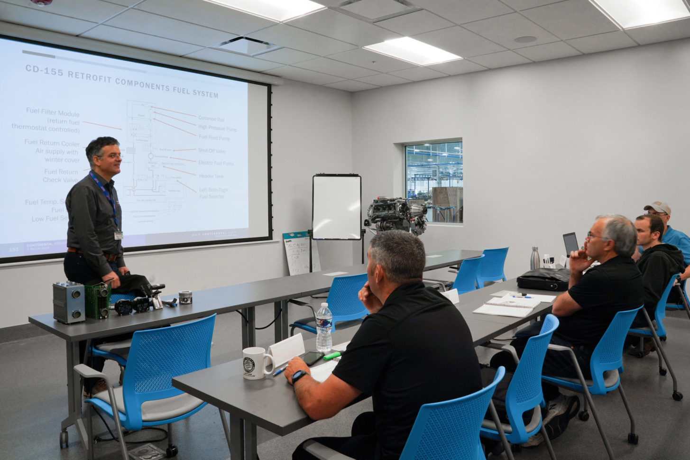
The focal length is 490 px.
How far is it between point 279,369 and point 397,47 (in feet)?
16.4

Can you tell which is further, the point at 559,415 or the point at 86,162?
the point at 86,162

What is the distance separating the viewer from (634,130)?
5.61 meters

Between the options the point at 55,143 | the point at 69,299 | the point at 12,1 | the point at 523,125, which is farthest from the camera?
the point at 523,125

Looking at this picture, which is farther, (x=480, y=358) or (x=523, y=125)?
(x=523, y=125)

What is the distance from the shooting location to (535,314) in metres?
2.82

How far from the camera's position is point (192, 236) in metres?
6.10

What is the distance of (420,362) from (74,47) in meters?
5.14

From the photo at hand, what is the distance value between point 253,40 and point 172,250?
2577 millimetres

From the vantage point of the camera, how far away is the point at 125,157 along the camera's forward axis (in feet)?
17.8

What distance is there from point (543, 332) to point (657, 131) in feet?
14.3

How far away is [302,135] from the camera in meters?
7.36

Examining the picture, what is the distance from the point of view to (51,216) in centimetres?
493

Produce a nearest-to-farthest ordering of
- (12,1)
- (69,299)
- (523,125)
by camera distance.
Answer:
1. (69,299)
2. (12,1)
3. (523,125)

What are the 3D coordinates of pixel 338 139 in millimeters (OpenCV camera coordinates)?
(-99, -1465, 7965)

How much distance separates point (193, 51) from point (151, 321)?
402cm

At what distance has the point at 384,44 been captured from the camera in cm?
571

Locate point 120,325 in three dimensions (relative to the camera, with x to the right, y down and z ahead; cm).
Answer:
(-115, 49, 254)

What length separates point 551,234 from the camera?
6273 millimetres

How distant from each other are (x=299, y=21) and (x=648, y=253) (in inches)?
142

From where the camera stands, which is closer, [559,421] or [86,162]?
[559,421]

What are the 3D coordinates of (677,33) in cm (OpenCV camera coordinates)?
(343, -203, 509)

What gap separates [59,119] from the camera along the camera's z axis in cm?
493
